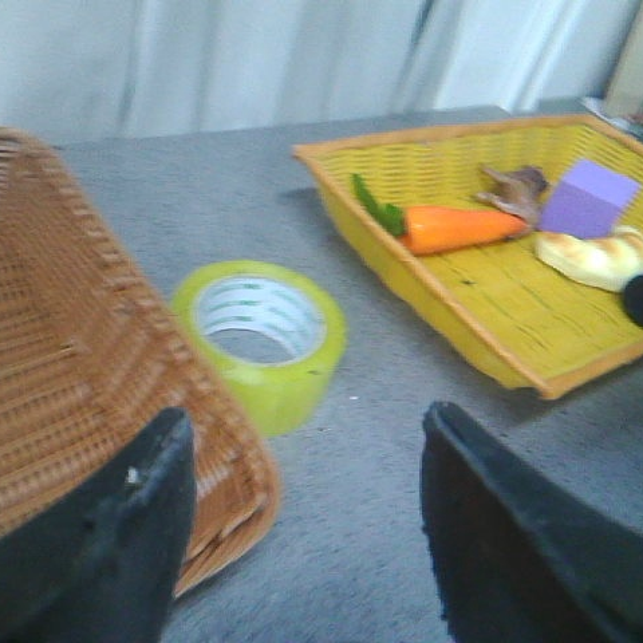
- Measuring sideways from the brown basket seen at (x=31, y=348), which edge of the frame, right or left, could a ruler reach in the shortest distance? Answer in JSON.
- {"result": "left"}
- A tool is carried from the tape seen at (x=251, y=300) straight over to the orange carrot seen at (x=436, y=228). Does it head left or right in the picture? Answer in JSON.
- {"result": "right"}
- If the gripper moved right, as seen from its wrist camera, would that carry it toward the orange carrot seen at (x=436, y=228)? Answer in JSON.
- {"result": "yes"}
